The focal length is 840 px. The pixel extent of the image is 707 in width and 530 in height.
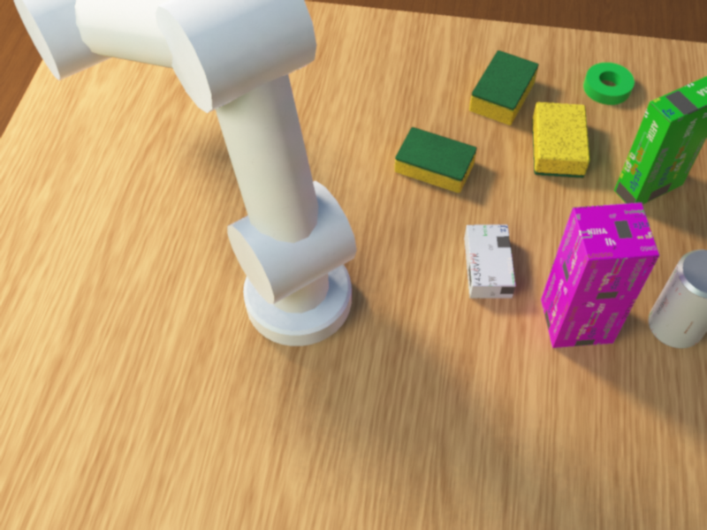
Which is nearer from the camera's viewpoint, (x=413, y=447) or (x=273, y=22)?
(x=273, y=22)

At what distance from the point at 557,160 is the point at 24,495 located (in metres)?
0.778

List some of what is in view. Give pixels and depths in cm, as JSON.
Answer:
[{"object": "sponge", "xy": [560, 140], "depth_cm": 114.5}]

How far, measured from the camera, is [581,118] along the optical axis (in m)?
1.166

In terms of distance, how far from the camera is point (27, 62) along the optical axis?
2228 millimetres

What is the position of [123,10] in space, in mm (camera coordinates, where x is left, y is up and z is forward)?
(216, 239, 785)

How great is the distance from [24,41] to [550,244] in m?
1.747

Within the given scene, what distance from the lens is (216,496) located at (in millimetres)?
914

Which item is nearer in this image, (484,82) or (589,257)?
(589,257)

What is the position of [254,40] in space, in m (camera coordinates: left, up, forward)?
(0.085, 0.193, 0.717)

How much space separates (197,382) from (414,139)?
0.445 metres

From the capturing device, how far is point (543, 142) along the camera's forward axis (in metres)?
1.143

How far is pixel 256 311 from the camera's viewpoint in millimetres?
1002

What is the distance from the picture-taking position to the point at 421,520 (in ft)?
2.944

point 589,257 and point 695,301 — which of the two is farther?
point 695,301

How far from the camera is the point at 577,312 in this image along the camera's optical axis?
940 millimetres

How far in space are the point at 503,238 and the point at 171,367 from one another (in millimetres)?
441

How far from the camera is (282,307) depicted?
99.7 cm
